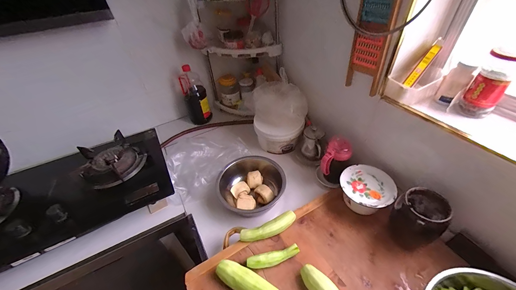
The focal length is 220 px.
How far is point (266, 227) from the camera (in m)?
0.568
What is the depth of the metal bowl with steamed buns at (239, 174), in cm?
75.1
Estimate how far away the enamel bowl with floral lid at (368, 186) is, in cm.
65.5
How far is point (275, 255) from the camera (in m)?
0.518
